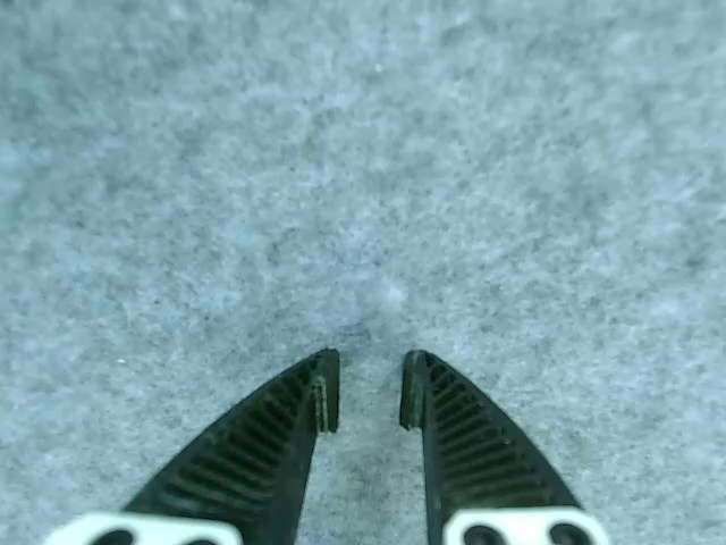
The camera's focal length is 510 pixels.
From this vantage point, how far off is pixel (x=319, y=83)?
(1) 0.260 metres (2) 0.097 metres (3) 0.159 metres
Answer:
2
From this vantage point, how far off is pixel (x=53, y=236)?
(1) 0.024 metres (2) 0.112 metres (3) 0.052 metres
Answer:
2
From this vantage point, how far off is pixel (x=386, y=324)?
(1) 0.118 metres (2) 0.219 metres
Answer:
1
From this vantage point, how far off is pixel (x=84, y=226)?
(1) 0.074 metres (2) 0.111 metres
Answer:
2
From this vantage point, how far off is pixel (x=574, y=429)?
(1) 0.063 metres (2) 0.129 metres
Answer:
2
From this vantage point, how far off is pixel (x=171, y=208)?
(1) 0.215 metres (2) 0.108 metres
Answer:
2
